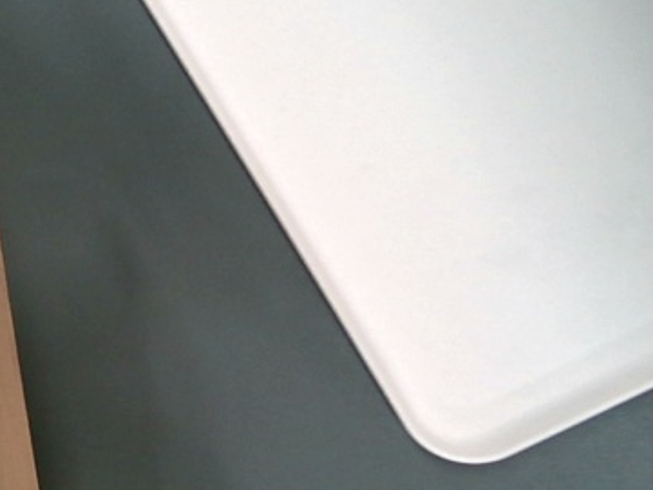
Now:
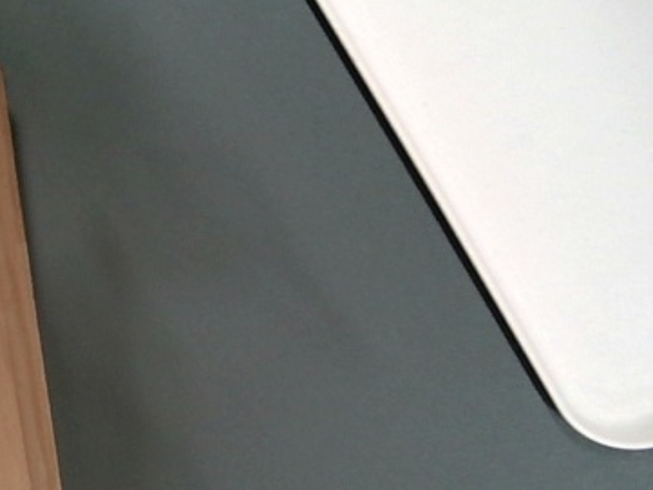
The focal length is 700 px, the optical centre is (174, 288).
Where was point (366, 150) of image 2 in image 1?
[223, 182]
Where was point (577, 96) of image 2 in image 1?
[410, 130]
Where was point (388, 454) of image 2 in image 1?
[253, 469]
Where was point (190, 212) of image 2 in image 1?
[68, 241]
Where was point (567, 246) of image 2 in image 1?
[407, 270]
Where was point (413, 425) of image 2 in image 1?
[275, 441]
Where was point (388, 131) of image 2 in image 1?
[241, 163]
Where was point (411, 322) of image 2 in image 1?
[270, 343]
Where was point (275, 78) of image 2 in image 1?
[140, 116]
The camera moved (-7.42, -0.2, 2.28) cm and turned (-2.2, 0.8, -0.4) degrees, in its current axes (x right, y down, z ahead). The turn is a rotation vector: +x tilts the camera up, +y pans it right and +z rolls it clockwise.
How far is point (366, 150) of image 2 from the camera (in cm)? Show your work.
In image 1: (223, 182)
Lens distortion: small
With the camera's turn undone = (223, 182) rotated by (2.2, -0.8, 0.4) degrees = (214, 155)
Shift in x = 214 − 366 = -152 px
Pixels from centre = 214 − 174 = 40 px
Depth = (focal length × move right − pixels from centre × move ahead) / shift = (700 × (-7.42) − 40 × 2.28) / (-152) = (-5194 − 91.2) / (-152) = -5285.2 / (-152) = 34.8 cm
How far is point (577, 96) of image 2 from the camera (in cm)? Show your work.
In image 1: (410, 130)
Lens distortion: small
With the camera's turn undone = (410, 130) rotated by (2.2, -0.8, 0.4) degrees = (403, 104)
Shift in x = 403 − 577 = -174 px
Pixels from centre = 403 − 174 = 229 px
Depth = (focal length × move right − pixels from centre × move ahead) / shift = (700 × (-7.42) − 229 × 2.28) / (-174) = (-5194 − 522.12) / (-174) = -5716.12 / (-174) = 32.9 cm
